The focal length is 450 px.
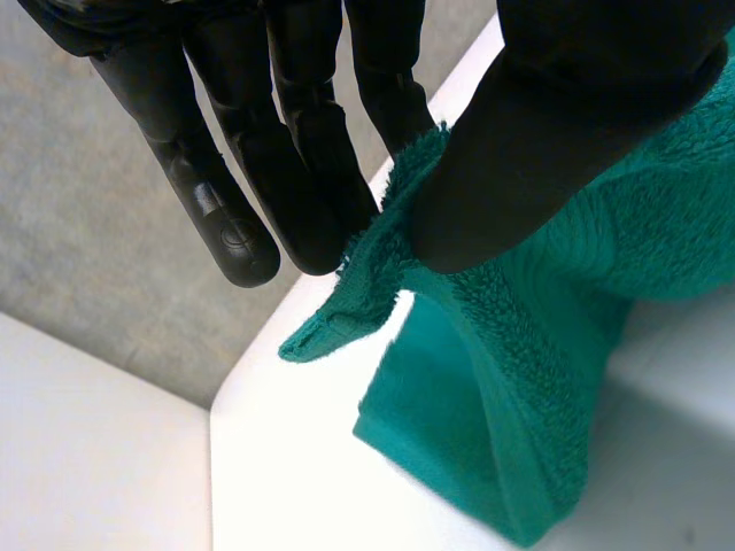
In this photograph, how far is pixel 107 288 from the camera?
2.057ft

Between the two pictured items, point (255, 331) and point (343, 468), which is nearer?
point (343, 468)

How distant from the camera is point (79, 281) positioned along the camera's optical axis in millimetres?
613

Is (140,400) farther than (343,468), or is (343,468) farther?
(140,400)

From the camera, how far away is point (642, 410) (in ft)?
0.661

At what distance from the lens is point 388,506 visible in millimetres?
290

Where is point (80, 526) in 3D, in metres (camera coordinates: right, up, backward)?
(-0.248, -0.213, -0.385)

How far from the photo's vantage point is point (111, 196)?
599mm

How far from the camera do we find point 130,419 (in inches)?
22.03

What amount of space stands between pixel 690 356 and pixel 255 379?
1.703 ft

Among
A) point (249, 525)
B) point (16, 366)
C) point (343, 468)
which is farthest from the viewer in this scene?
point (16, 366)

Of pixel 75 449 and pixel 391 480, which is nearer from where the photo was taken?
pixel 391 480

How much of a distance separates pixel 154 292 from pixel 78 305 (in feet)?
0.324

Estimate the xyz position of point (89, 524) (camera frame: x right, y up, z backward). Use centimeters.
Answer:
(-24.5, -21.5, -39.2)

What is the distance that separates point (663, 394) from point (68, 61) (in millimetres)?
684

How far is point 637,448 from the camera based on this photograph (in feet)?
0.639

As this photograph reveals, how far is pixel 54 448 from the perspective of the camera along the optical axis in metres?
0.445

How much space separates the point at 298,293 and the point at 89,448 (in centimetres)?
32.0

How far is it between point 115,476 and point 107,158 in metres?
0.391

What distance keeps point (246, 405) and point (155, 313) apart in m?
0.204

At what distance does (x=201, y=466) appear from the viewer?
56.0cm

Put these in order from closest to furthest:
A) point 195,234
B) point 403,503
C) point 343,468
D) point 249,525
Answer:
1. point 403,503
2. point 343,468
3. point 249,525
4. point 195,234

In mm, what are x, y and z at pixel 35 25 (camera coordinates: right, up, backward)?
(-392, 299, -527)
